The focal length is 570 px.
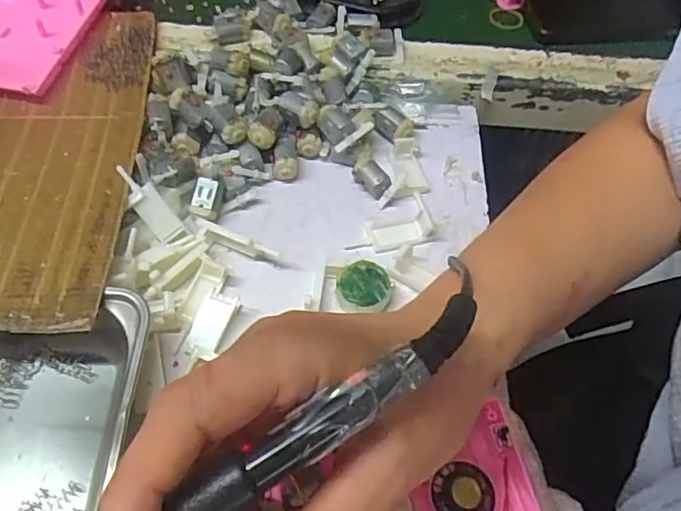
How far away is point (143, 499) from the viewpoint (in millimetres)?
142

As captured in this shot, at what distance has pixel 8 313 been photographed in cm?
27.9

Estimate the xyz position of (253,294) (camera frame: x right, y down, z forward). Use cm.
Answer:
(-5.5, 2.4, 35.4)

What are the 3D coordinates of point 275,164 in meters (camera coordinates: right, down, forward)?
(-0.045, -0.063, 0.394)

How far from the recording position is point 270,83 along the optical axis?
16.13 inches

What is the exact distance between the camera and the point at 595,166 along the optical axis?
30.1 cm

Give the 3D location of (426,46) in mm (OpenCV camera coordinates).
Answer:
(70, -171, 470)

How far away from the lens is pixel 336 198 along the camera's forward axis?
15.86 inches

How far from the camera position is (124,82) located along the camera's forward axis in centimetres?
40.6

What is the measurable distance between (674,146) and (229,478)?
272mm

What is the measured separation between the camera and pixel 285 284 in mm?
361

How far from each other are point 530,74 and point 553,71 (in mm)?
21

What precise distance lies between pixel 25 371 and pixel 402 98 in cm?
32.4

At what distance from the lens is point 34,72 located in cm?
39.2

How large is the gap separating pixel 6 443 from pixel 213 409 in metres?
0.200

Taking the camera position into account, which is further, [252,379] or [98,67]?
[98,67]

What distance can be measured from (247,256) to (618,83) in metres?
0.327

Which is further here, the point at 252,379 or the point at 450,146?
the point at 450,146

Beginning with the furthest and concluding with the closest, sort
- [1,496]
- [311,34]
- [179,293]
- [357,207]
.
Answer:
[311,34] → [357,207] → [179,293] → [1,496]

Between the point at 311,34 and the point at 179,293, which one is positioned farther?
the point at 311,34

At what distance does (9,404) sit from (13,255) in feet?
0.265

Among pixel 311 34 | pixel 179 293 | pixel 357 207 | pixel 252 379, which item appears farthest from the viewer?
pixel 311 34

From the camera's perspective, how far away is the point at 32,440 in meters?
0.289
